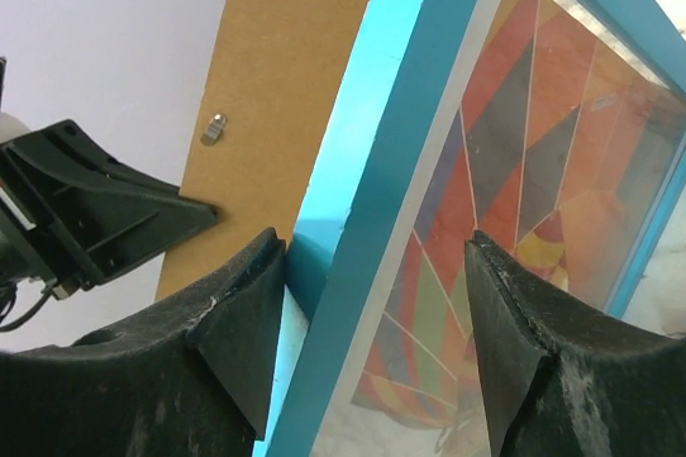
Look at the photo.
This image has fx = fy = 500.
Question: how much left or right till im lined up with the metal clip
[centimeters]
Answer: Left by 10.7cm

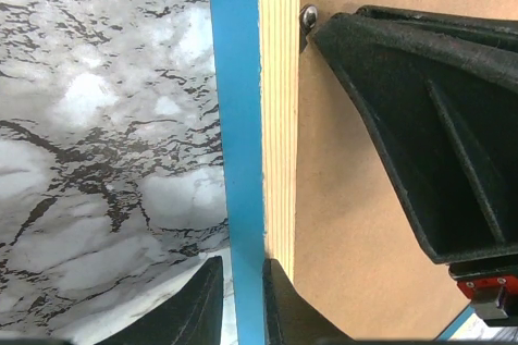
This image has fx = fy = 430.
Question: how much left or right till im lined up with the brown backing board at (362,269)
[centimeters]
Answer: Right by 6.0cm

